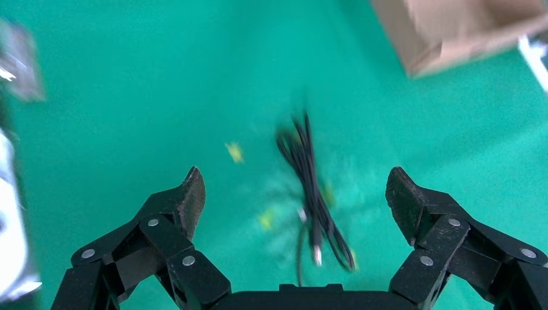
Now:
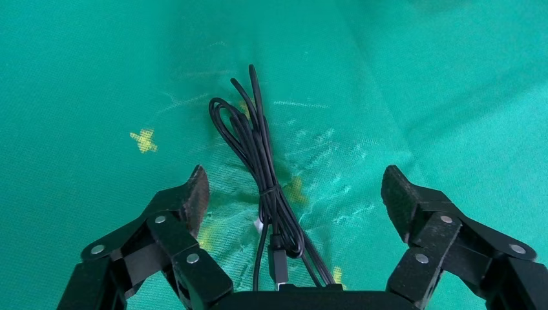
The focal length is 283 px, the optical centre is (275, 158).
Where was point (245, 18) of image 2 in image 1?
[300, 76]
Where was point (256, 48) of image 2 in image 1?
[306, 96]
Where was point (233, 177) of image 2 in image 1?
[286, 179]
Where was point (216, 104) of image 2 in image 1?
[278, 130]
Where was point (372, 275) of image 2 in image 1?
[377, 260]
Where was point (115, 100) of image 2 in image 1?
[217, 122]
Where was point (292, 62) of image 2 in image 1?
[329, 107]
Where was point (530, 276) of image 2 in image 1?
on the gripper
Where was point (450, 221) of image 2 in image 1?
on the gripper
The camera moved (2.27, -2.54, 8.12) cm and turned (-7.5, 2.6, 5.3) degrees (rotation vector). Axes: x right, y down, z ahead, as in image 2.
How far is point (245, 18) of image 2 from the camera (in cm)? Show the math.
Same point in image 1: (300, 76)
Lens distortion: small
With the camera's turn undone = (300, 76) rotated by (7.5, -2.6, -5.3) degrees = (278, 33)
Parallax in x = 278 − 245 = 33 px
Pixels from centre = 278 − 275 = 3 px
Depth = (focal length × move right − pixels from centre × move ahead) ÷ parallax = (283 × 2.27 − 3 × 8.12) ÷ 33 = (642.41 − 24.36) ÷ 33 = 618.05 ÷ 33 = 18.7 cm
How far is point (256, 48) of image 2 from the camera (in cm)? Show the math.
Same point in image 1: (306, 96)
Lens distortion: small
With the camera's turn undone = (306, 96) rotated by (7.5, -2.6, -5.3) degrees = (286, 54)
Parallax in x = 286 − 256 = 30 px
Pixels from centre = 286 − 275 = 11 px
Depth = (focal length × move right − pixels from centre × move ahead) ÷ parallax = (283 × 2.27 − 11 × 8.12) ÷ 30 = (642.41 − 89.32) ÷ 30 = 553.09 ÷ 30 = 18.4 cm
